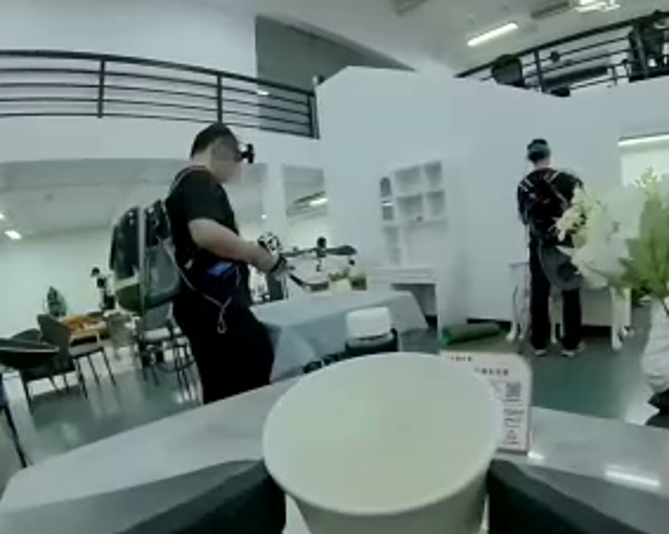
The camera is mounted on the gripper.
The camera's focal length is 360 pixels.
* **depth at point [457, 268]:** 3.597 meters
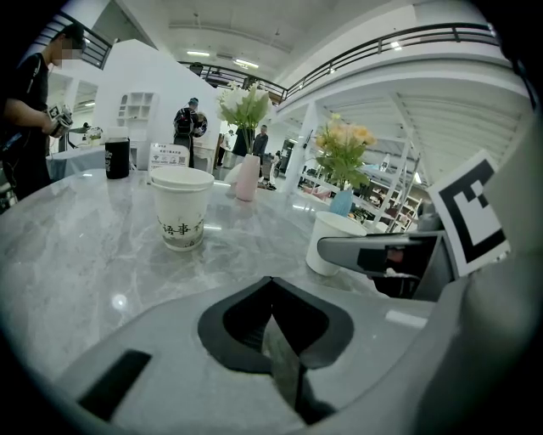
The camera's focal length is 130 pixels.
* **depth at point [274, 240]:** 0.230 meters
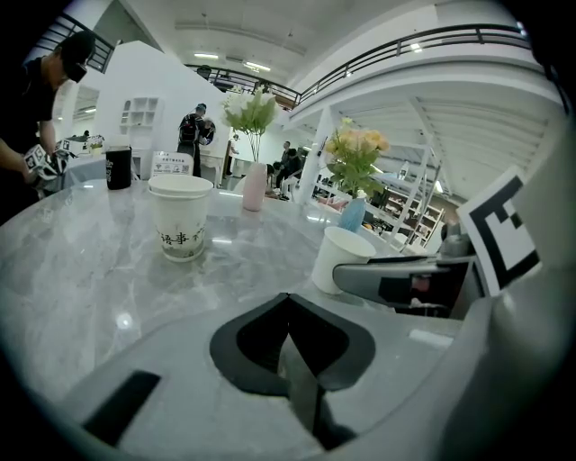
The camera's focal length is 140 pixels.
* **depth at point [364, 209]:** 0.311 meters
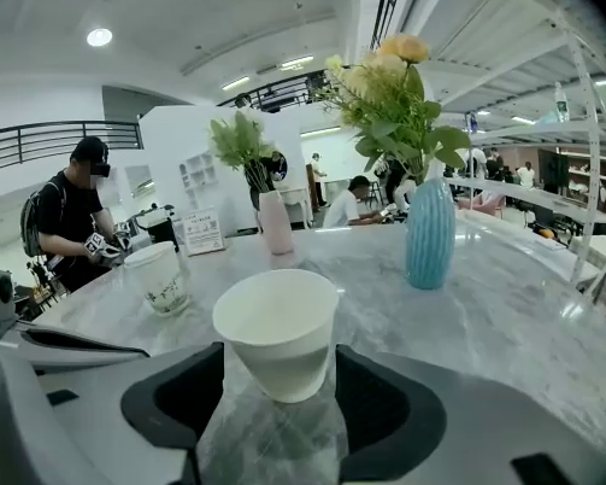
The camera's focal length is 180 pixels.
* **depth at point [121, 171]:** 2.776 meters
